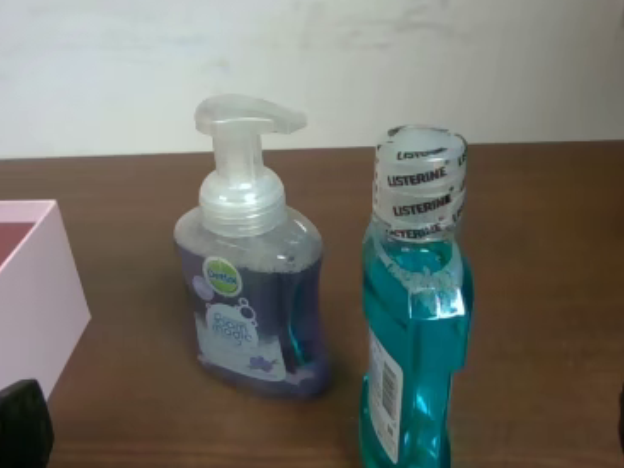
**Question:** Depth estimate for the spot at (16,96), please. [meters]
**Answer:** That's 0.592 m.

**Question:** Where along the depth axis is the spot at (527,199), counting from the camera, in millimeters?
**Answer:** 510 mm or so.

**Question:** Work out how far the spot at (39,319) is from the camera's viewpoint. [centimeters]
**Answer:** I'd say 31.5 cm.

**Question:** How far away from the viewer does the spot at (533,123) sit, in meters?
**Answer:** Looks like 0.601 m.

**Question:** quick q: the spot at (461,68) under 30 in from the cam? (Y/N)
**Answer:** Y

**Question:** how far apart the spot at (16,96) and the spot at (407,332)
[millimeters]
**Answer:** About 565 mm.

